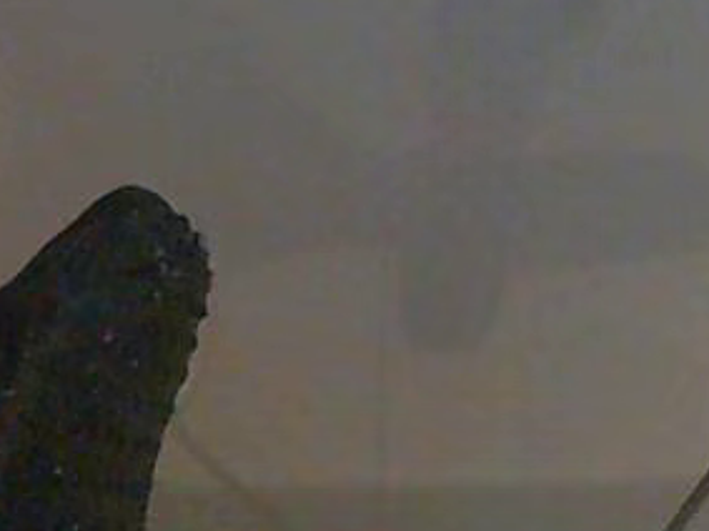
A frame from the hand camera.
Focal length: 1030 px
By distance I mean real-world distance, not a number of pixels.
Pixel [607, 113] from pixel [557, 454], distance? 20.5 cm.
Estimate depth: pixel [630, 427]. 35.6 cm.
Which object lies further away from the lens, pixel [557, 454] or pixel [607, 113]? Pixel [557, 454].
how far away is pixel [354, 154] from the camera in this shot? 21.9 cm.
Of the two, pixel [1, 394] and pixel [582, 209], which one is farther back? Pixel [582, 209].
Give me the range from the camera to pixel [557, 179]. 22.6 cm.
